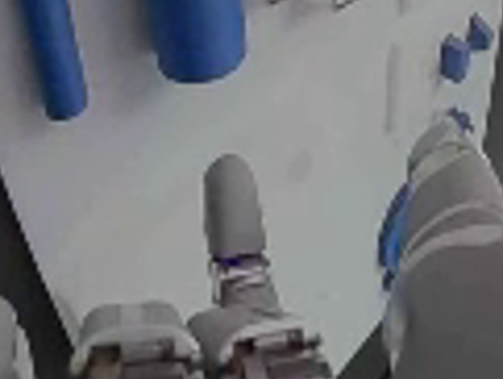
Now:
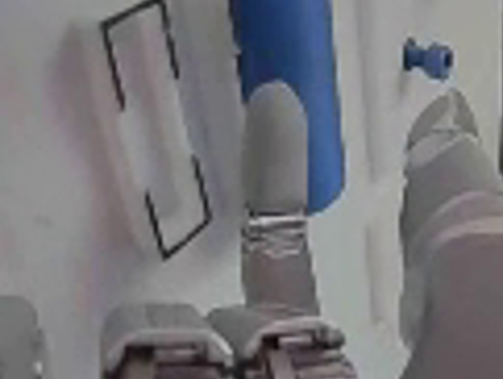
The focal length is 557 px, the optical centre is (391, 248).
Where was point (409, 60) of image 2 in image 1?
out of view
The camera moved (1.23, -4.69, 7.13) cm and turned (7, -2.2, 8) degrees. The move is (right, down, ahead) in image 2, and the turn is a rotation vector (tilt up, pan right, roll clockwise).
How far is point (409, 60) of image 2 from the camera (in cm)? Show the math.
In image 1: out of view, so can't triangulate
Depth ≈ 24.2 cm
